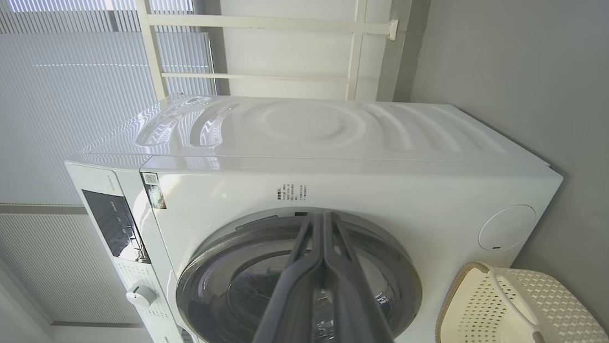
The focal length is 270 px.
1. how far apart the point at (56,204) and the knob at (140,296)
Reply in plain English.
About 146.0 cm, straight-line.
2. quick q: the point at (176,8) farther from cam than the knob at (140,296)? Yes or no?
yes
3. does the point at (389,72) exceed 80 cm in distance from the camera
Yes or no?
yes
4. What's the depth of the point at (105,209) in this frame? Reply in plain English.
I'd say 42.3 cm.
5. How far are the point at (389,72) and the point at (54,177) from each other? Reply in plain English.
The distance is about 175.1 cm.
